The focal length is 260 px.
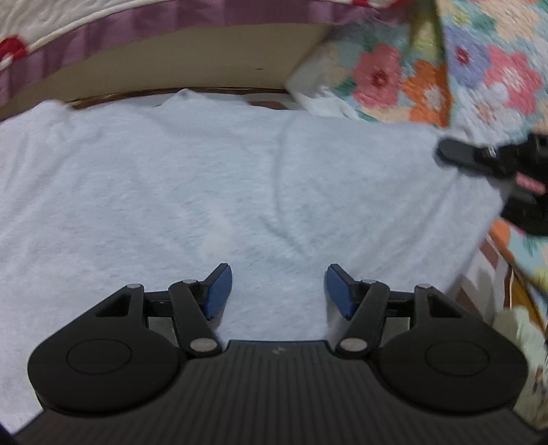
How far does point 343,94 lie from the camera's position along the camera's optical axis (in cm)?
50.1

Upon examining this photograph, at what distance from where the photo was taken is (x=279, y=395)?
44 mm

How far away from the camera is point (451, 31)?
0.356 metres

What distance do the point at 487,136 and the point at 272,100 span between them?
482mm

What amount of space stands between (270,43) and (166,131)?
24.6 centimetres

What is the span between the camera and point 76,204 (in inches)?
6.36

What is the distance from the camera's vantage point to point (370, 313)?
0.252 ft

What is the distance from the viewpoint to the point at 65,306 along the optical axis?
110 mm

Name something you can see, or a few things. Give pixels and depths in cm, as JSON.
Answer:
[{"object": "headboard", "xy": [192, 58], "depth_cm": 31.1}]

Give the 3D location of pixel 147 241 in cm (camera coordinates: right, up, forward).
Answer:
(-9.3, -1.7, 16.7)

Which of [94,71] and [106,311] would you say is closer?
[106,311]

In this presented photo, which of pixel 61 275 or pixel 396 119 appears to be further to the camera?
pixel 396 119

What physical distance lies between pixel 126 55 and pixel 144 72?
0.042m

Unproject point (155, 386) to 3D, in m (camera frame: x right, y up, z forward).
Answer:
(-0.027, -0.038, 0.043)

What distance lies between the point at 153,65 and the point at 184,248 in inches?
11.10

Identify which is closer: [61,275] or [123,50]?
[61,275]

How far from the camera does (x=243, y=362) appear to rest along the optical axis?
2.16 inches

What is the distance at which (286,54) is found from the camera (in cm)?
39.9
